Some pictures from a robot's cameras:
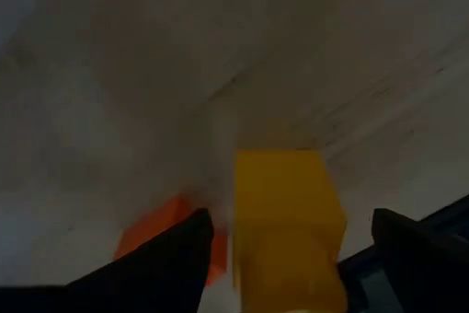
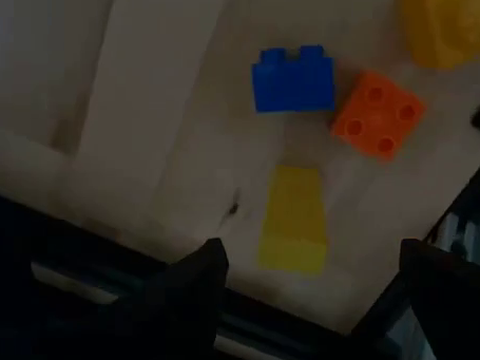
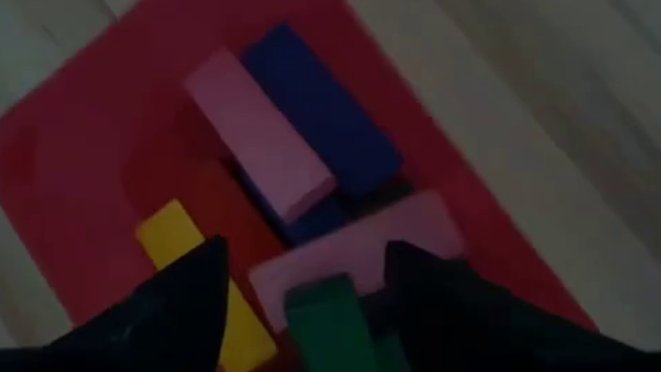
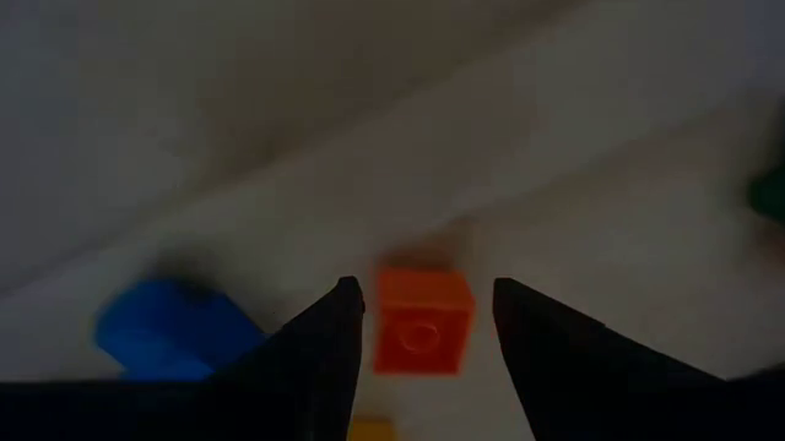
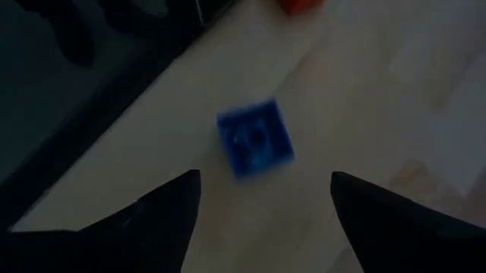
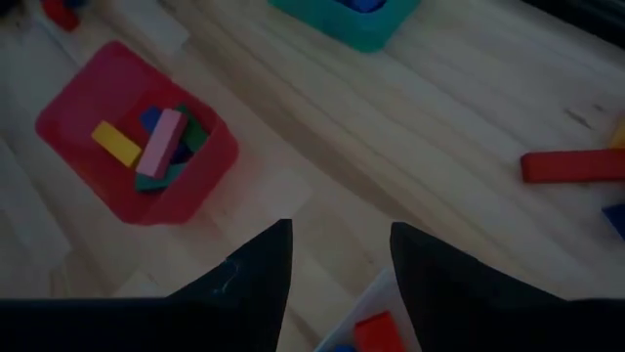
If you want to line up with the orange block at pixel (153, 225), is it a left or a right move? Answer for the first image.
Relative to my fingers, the orange block at pixel (153, 225) is on my left.
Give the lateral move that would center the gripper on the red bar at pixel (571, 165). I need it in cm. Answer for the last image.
The left-right offset of the red bar at pixel (571, 165) with respect to the end effector is 20.4 centimeters to the right.
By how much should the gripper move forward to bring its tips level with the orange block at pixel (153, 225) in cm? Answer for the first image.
The remaining forward travel before the fingers are even with the orange block at pixel (153, 225) is 0.6 centimeters.
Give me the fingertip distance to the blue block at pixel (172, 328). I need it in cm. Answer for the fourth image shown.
Distance from the fingertips to the blue block at pixel (172, 328): 8.0 centimeters.
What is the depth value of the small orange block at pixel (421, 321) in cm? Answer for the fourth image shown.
Measured from the camera, the small orange block at pixel (421, 321) is 12.6 centimeters away.
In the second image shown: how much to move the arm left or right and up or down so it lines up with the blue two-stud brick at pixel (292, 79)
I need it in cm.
For the TCP to aim directly at the blue two-stud brick at pixel (292, 79), the required in-plane correction is 0.8 centimeters to the left and 5.2 centimeters up.
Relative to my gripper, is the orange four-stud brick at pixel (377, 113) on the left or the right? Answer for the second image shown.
With the gripper as reference, the orange four-stud brick at pixel (377, 113) sits to the right.
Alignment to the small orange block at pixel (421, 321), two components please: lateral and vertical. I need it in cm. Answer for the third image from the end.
The alignment correction needed for the small orange block at pixel (421, 321) in the gripper frame is 0.2 centimeters to the left and 1.7 centimeters down.
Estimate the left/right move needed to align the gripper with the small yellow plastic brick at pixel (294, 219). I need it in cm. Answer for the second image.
I need to move sideways to line up with the small yellow plastic brick at pixel (294, 219), and the move is 0.7 centimeters to the left.
